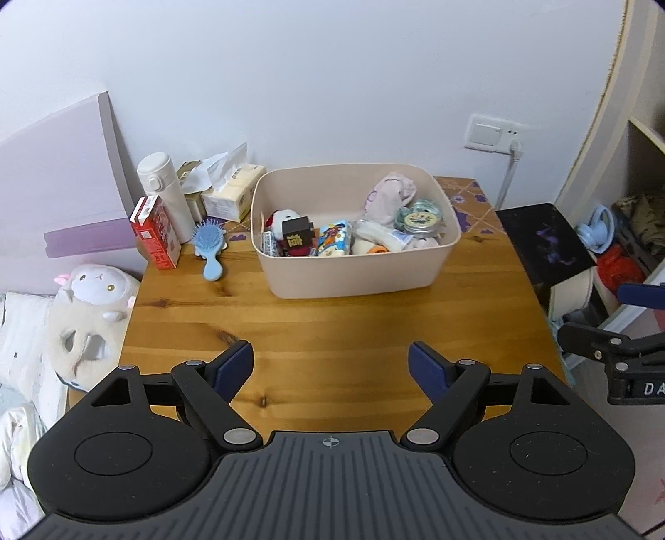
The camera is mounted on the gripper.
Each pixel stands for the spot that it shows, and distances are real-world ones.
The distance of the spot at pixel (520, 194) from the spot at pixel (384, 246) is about 23.2 inches.
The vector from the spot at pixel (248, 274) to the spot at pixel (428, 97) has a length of 20.0 inches.
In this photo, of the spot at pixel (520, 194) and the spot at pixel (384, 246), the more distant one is the spot at pixel (520, 194).
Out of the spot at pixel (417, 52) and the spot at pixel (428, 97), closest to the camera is the spot at pixel (417, 52).
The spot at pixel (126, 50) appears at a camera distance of 15.7 inches.
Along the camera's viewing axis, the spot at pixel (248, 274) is 20.7 inches out.
